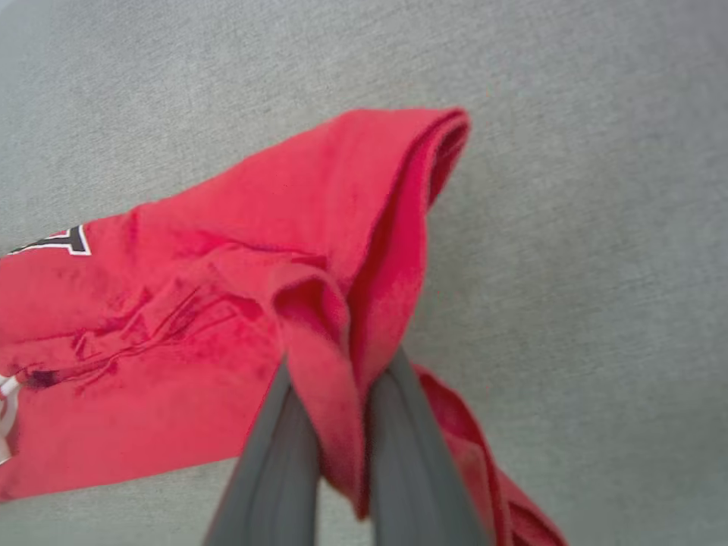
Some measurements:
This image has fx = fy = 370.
The 3D distance between the garment at (174, 327) and the surface at (711, 525) comes to 9.3 inches.
The distance between the lens and the garment at (174, 327) is 7.1 inches.
Measured point to point, the surface at (162, 416) and the surface at (609, 159) are 9.1 inches apart.
Comparing the surface at (688, 265) with the surface at (236, 64), the nearer to the camera is the surface at (688, 265).
The surface at (723, 293) is at a depth of 5.5 inches.
When the surface at (609, 159) and the surface at (307, 117) are compared by distance to the camera, the closer is the surface at (609, 159).
The estimated depth of the surface at (162, 416) from the camera is 7.0 inches.
The 3D distance between the surface at (307, 117) and the surface at (723, 293) comes to 7.3 inches.
